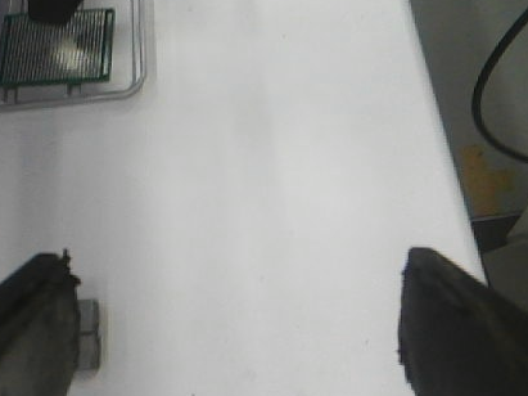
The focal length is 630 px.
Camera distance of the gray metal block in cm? 34.4 centimetres
